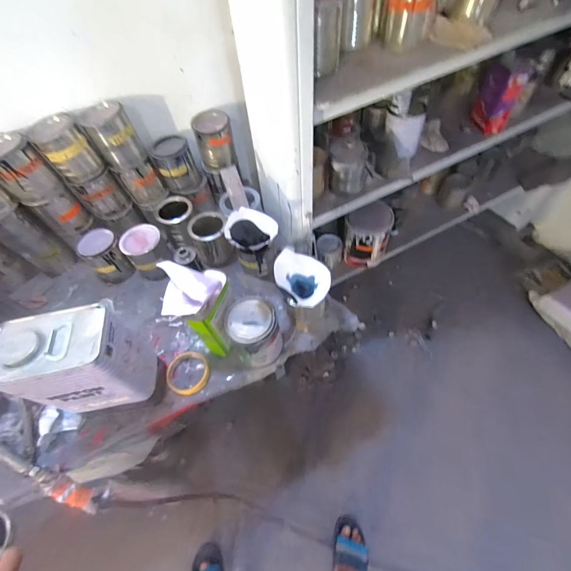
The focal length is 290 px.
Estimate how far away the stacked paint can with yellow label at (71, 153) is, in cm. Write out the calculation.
Endpoints: (44, 118), (89, 180)
Real span: about 17.7 cm
Apparent span = sqrt((89 - 44)^2 + (180 - 118)^2) = 77 px
Distance from the camera = focal length * real span / apparent span = 290 * 17.7 / 77 = 66.7 cm
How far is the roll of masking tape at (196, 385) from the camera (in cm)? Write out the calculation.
Endpoints: (188, 351), (188, 396)
Real span: about 10.0 cm
Apparent span = 396 - 351 = 45 px
Distance from the camera = focal length * real span / apparent span = 290 * 10.0 / 45 = 64.4 cm
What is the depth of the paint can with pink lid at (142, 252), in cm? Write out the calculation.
Endpoints: (125, 231), (165, 277)
Real span: about 16.6 cm
Apparent span = sqrt((165 - 125)^2 + (277 - 231)^2) = 61 px
Distance from the camera = focal length * real span / apparent span = 290 * 16.6 / 61 = 78.9 cm
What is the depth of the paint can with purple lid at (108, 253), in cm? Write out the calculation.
Endpoints: (86, 233), (127, 279)
Real span: about 16.4 cm
Apparent span = sqrt((127 - 86)^2 + (279 - 233)^2) = 62 px
Distance from the camera = focal length * real span / apparent span = 290 * 16.4 / 62 = 76.7 cm
